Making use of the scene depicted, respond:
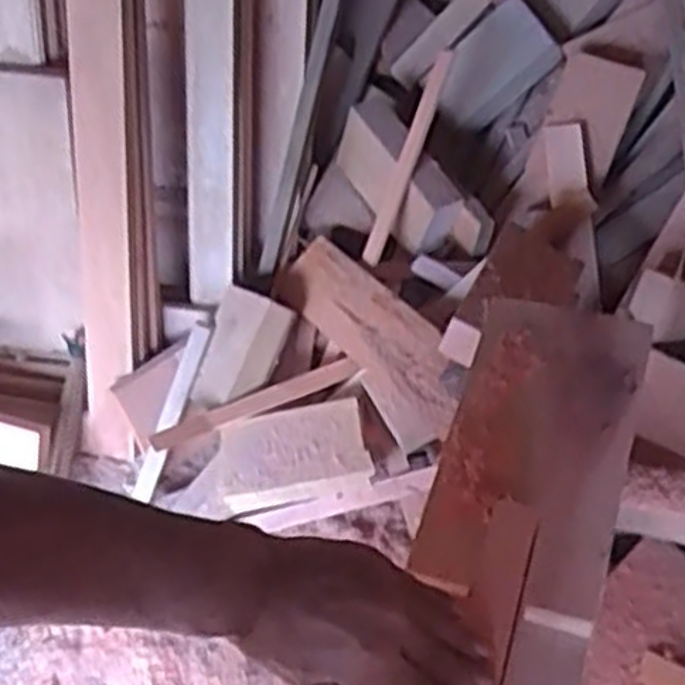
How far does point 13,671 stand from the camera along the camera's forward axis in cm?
131.0

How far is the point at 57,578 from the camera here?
0.408 m

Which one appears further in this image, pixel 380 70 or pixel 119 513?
pixel 380 70

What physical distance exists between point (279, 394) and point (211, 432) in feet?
0.370

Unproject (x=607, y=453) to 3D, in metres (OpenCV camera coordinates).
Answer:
(0.208, 0.088, 0.746)

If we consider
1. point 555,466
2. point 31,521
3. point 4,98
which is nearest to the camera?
point 31,521

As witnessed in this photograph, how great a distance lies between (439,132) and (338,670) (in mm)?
1250

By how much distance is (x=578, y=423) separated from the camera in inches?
30.31

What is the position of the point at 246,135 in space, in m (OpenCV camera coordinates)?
(-0.143, -0.308, 1.467)

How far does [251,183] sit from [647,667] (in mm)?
889

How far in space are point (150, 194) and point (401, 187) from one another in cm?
39.3

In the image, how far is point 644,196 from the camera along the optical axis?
58.23 inches

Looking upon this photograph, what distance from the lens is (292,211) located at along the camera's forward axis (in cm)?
149.0

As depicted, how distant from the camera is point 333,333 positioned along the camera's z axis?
1443 millimetres

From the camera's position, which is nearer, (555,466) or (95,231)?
(555,466)

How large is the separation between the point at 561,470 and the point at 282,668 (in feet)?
1.058

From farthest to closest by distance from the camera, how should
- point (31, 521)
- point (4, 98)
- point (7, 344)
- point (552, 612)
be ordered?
1. point (7, 344)
2. point (4, 98)
3. point (552, 612)
4. point (31, 521)

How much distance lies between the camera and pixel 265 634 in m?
0.490

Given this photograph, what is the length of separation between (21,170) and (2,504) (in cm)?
113.9

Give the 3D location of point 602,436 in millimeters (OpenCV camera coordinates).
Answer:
(207, 76, 758)

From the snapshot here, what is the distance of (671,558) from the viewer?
44.96 inches

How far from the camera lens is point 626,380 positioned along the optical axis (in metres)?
0.792

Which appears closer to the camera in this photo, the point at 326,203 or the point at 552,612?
the point at 552,612
